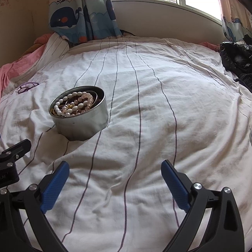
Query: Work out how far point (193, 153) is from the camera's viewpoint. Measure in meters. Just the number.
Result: 0.146
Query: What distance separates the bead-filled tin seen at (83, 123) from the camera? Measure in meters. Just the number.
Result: 0.160
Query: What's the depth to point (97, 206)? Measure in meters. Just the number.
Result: 0.106
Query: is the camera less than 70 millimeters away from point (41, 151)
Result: no
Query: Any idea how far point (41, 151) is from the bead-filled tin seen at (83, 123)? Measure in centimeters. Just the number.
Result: 8.3
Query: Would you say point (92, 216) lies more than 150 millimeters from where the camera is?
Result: no
